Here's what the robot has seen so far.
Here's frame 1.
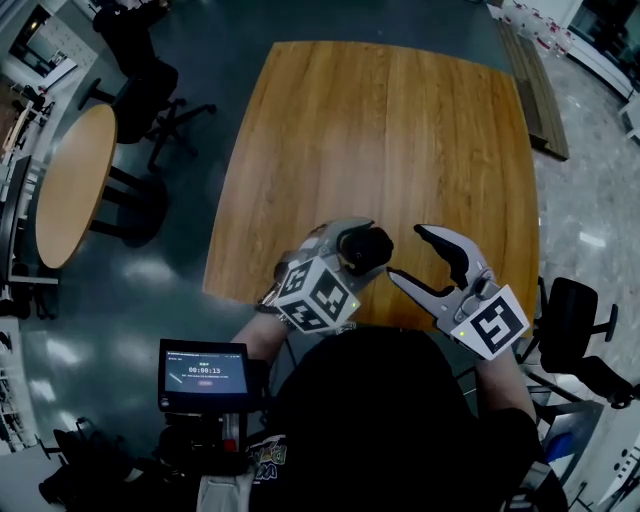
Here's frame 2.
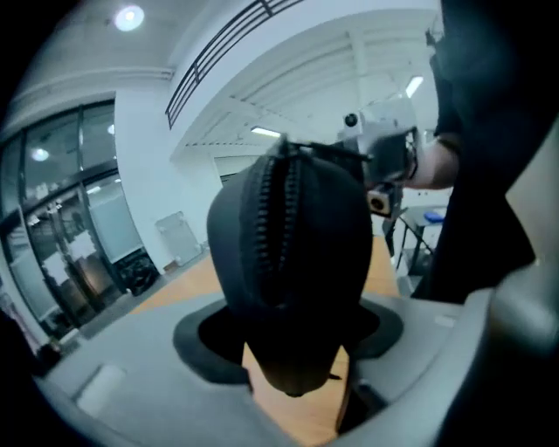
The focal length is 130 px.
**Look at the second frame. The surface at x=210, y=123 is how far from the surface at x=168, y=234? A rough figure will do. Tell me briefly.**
Around 8 feet.

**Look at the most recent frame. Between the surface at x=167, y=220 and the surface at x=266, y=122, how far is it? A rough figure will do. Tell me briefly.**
Approximately 10 feet.

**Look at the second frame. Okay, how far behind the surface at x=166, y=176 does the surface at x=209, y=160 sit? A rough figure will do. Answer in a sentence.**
That's about 3 feet.

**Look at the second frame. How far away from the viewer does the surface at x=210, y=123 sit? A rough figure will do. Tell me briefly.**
Estimated at 7 feet.

